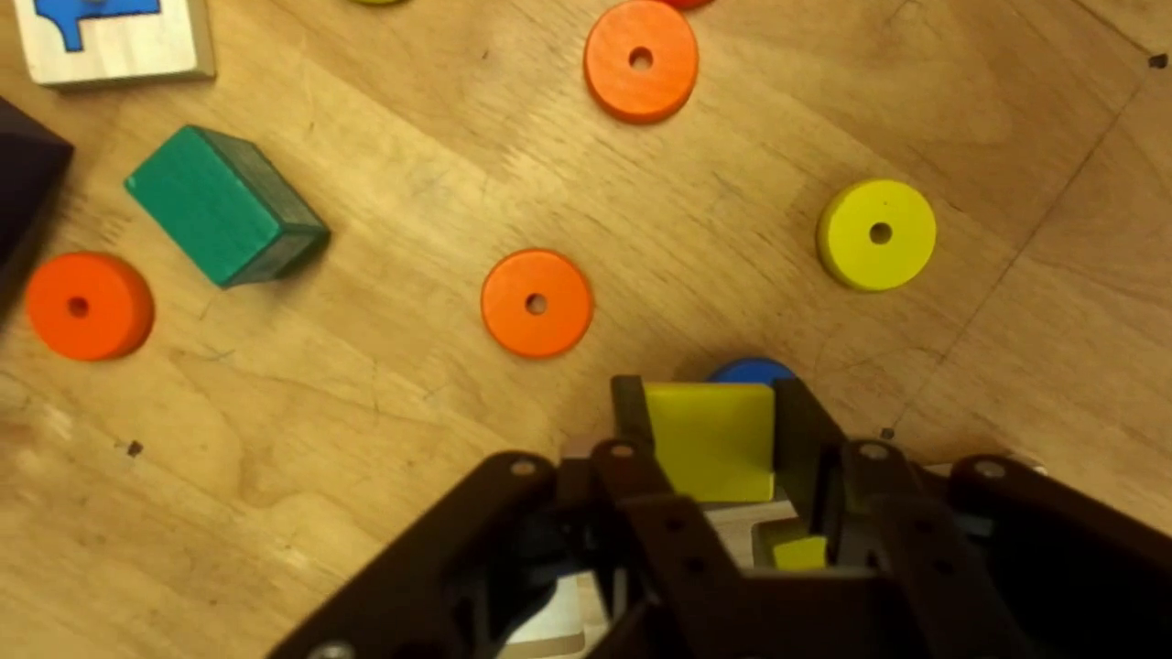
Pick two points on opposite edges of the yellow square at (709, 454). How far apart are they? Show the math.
Real size: about 3.1 cm
Edge pixels: (709, 383), (709, 503)
Size in pixels = 503 - 383 = 120 px
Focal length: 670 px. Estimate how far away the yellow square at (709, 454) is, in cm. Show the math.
Distance from the camera = focal length * real size / size in pixels = 670 * 3.1 / 120 = 17.3 cm
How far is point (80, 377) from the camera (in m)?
0.235
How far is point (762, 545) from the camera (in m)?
0.225
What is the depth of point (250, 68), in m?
0.222
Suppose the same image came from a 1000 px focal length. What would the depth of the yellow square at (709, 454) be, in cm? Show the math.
Distance from the camera = focal length * real size / size in pixels = 1000 * 3.1 / 120 = 25.8 cm
